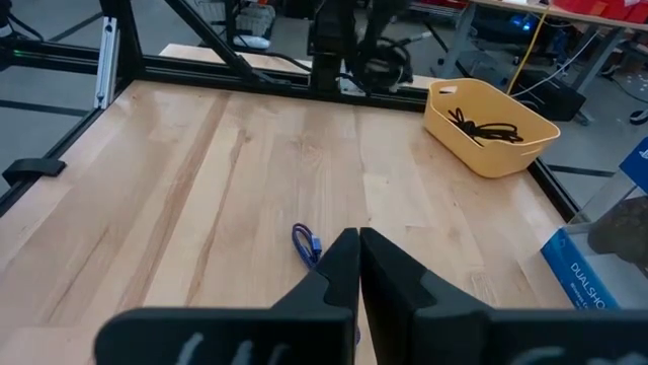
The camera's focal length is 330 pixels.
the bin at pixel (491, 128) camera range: 59.1 cm
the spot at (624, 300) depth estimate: 32.0 cm
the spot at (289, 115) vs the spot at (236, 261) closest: the spot at (236, 261)
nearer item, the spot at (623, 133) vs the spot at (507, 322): the spot at (507, 322)
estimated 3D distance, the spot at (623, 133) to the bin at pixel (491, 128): 289.7 cm
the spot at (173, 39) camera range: 258.9 cm
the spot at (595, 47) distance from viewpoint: 286.1 cm
